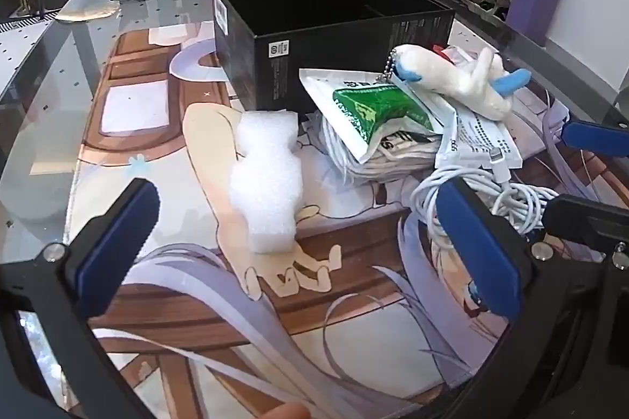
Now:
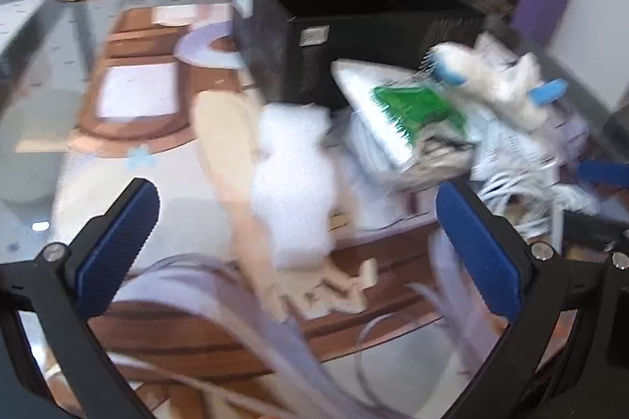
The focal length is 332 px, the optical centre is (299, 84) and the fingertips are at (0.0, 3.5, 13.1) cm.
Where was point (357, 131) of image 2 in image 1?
[327, 131]
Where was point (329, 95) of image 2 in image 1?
[301, 100]
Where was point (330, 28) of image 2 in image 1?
[290, 41]
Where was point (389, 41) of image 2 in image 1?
[355, 47]
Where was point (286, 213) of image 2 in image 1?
[260, 206]
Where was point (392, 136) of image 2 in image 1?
[353, 133]
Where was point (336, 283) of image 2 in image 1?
[306, 266]
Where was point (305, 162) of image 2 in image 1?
[275, 161]
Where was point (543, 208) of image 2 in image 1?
[495, 200]
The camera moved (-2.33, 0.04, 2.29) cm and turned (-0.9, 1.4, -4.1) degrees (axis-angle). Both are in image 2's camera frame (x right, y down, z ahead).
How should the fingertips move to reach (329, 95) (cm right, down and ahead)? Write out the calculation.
Match in image 1: (301, 100)
Lens distortion: small
Corrected for the turn = (301, 100) rotated by (0.9, -1.4, 4.1) degrees = (292, 95)
Parallax in x = 292 - 329 = -37 px
Pixels from centre = 292 - 299 = -7 px
Depth = (focal length · move right - pixels from centre · move ahead) / parallax = (332 · (-2.33) - (-7) · 2.29) / (-37) = (-773.56 - (-16.03)) / (-37) = -757.53 / (-37) = 20.5 cm
Right of the camera = (x - centre x) · depth / focal length = (329 - 299) · 20.5 / 332 = 1.9 cm
Down from the camera = (y - centre y) · depth / focal length = (95 - 84) · 20.5 / 332 = 0.7 cm
From the fingertips = (right, down, depth) - fingertips = (1.9, 0.7, 20.5) - (0.0, 3.5, 13.1) = (1.9, -2.8, 7.4) cm
Between the fingers? no
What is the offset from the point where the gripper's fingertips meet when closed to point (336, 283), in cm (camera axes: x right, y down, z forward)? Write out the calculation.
Match in image 1: (306, 266)
Lens distortion: too large to triangulate
Estimated depth ≈ 12.8 cm
Right of the camera ≈ 1.7 cm
Down from the camera ≈ 8.9 cm
From the fingertips = (right, down, depth) - fingertips = (1.7, 8.9, 12.8) - (0.0, 3.5, 13.1) = (1.7, 5.4, -0.3) cm
Between the fingers? no
